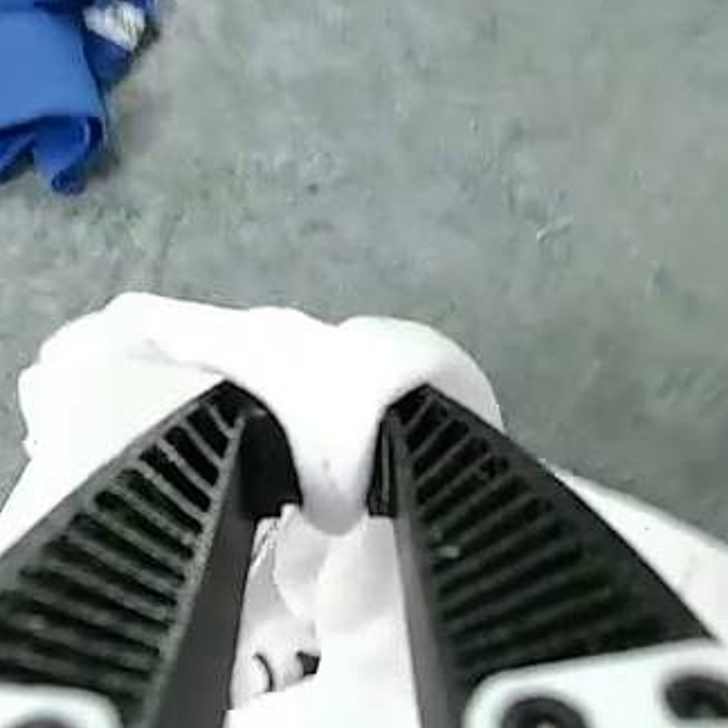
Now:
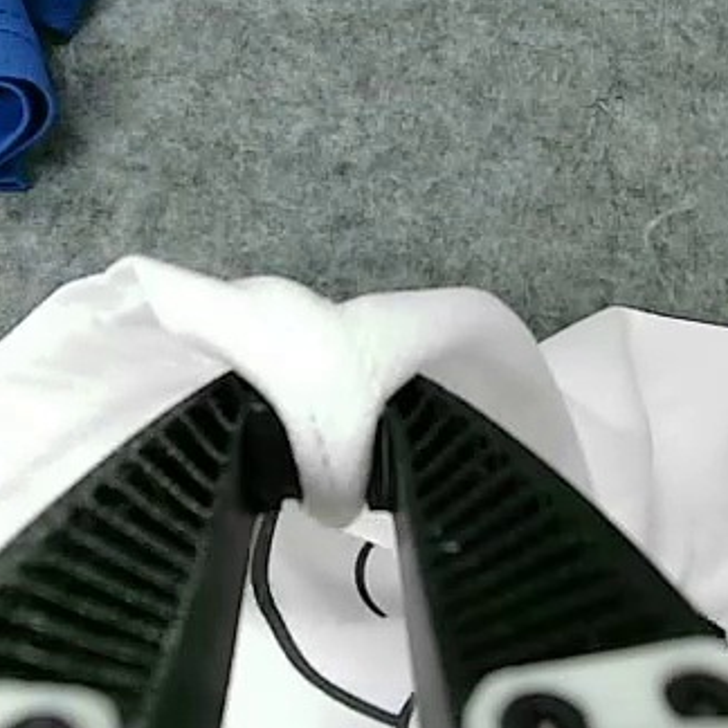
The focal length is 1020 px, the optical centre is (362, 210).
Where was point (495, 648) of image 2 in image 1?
on the gripper
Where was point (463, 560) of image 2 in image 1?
on the gripper
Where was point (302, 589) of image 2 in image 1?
hidden
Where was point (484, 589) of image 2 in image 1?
on the gripper
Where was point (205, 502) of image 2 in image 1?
on the gripper
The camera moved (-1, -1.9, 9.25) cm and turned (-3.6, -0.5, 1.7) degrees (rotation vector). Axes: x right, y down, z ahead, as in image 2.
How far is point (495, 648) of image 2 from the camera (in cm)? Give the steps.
Same point in image 1: it moves with the camera, so can't triangulate
Depth by eye ≈ 8.4 cm
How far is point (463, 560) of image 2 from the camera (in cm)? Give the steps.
Same point in image 1: it moves with the camera, so can't triangulate
Depth by eye ≈ 9.3 cm
